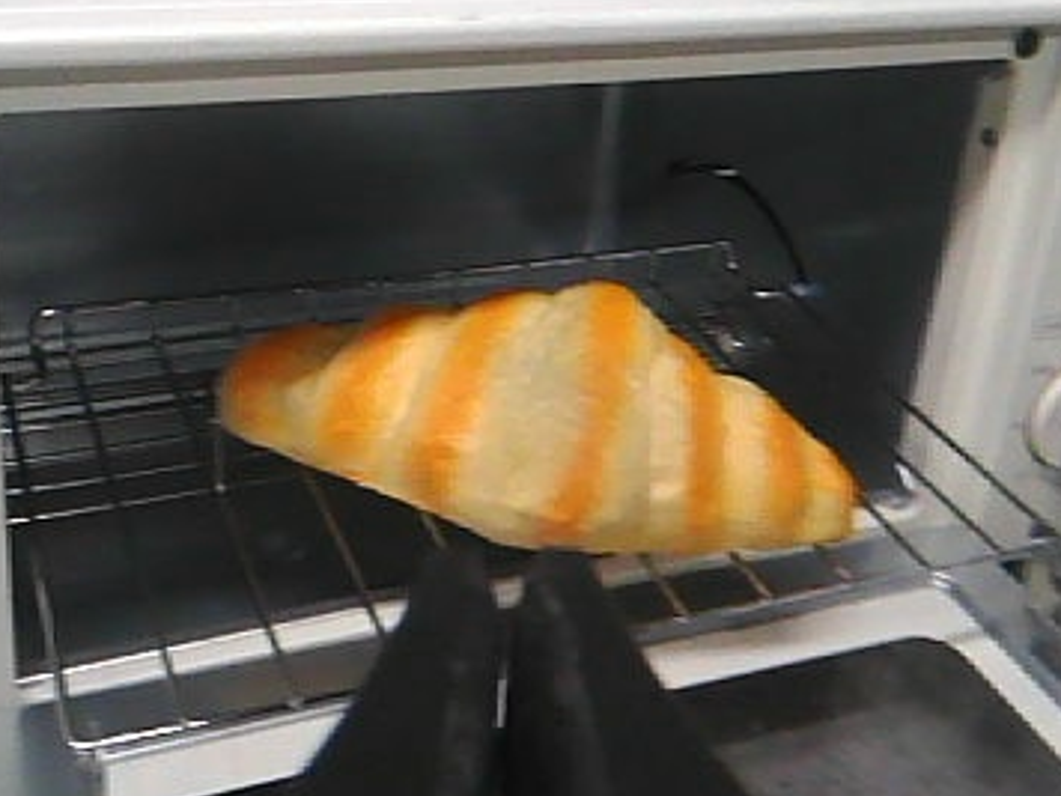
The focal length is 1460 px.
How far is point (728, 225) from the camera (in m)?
0.507
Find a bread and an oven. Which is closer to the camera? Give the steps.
Bread: at (549, 418), depth ≈ 33.6 cm
Oven: at (165, 96), depth ≈ 28.5 cm
Compare the depths: 28.5 < 33.6
Closer: oven
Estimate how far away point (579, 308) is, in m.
0.359
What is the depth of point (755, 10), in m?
0.320
